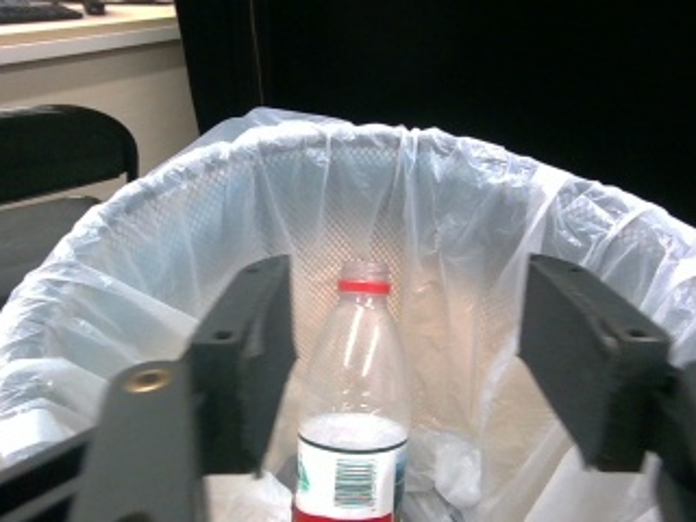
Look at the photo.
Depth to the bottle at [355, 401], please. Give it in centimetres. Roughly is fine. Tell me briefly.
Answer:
Approximately 26 centimeters.
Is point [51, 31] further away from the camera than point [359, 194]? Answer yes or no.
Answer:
Yes
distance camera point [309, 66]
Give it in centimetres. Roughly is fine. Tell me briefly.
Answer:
Looks like 150 centimeters.
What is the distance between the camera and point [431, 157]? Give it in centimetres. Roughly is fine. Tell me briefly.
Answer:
Around 26 centimeters.
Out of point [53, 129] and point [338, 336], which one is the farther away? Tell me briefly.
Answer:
Point [53, 129] is deeper.
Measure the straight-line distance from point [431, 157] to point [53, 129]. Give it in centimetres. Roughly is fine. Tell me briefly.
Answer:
Around 73 centimeters.
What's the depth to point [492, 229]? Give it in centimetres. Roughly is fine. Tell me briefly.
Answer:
Roughly 25 centimeters from the viewpoint.
